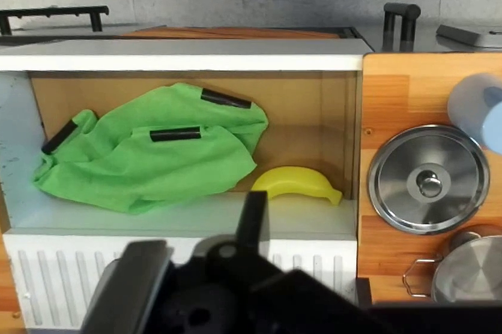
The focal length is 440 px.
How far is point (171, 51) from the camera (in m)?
0.405
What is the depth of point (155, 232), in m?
0.413
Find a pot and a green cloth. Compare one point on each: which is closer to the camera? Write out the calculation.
Pot: pixel (480, 266), depth: about 37.0 cm
Green cloth: pixel (153, 167), depth: about 44.9 cm
Comparison: 37.0 < 44.9
Closer: pot
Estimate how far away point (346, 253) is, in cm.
39.8
